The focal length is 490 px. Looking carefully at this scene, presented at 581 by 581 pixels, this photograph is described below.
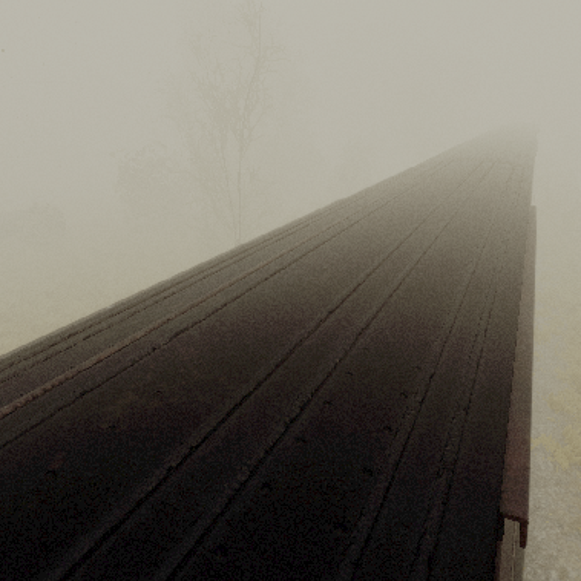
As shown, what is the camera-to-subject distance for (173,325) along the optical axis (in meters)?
3.73

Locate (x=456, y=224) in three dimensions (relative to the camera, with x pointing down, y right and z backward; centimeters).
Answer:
(-92, 227, -654)

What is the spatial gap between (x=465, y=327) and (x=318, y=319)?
1.16 m

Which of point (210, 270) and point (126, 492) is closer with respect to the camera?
point (126, 492)

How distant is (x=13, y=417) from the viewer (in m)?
2.73

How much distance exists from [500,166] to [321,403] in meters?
12.2

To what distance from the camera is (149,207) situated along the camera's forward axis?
101ft

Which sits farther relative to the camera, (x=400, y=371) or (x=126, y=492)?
(x=400, y=371)

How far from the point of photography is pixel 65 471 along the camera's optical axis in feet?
7.34

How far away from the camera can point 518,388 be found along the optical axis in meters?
3.10

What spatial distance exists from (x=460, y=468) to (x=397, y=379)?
0.69 meters

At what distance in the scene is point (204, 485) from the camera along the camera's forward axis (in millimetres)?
2172

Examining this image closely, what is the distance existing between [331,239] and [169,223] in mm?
29422

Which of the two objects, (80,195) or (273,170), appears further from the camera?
(80,195)

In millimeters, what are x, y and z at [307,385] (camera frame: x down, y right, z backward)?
(515, 103, -2825)

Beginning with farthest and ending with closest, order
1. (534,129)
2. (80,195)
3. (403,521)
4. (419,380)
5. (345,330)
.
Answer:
(80,195) → (534,129) → (345,330) → (419,380) → (403,521)

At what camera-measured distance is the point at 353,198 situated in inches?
375

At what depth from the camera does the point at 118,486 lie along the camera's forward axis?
2148 millimetres

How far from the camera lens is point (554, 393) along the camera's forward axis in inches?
468

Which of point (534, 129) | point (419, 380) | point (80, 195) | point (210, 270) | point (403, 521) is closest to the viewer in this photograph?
point (403, 521)

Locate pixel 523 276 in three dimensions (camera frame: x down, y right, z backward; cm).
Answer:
(-16, 243, -500)
